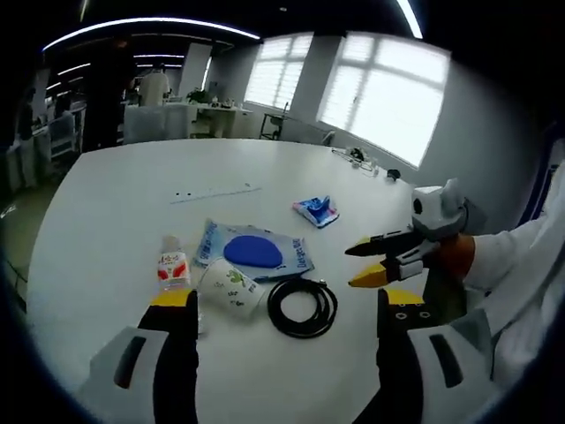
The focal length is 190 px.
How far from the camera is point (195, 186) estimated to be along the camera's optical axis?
19.28 inches

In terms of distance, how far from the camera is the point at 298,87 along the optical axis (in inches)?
110.37

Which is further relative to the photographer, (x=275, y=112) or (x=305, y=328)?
(x=275, y=112)

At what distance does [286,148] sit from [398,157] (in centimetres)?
164.4

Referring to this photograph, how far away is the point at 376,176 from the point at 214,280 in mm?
1362

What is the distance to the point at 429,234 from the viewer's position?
19.2 centimetres

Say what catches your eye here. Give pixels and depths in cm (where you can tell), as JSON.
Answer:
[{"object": "round white table", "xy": [106, 212]}, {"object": "white paper cup", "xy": [231, 287], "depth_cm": 21.7}]

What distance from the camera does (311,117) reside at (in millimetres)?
2774

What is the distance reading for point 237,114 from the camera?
294.5 cm

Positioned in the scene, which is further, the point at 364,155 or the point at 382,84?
the point at 382,84

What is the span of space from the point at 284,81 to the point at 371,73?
180.5cm

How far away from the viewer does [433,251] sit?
0.185 meters

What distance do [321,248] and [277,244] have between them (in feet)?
0.358

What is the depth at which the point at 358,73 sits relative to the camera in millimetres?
2039

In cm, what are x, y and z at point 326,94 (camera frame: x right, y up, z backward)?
(60.6, 184.3, -249.7)

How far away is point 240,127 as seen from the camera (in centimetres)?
316.2

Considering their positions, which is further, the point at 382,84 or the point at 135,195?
the point at 382,84

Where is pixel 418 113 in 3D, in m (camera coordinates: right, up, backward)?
(1.595, 1.189, -1.638)
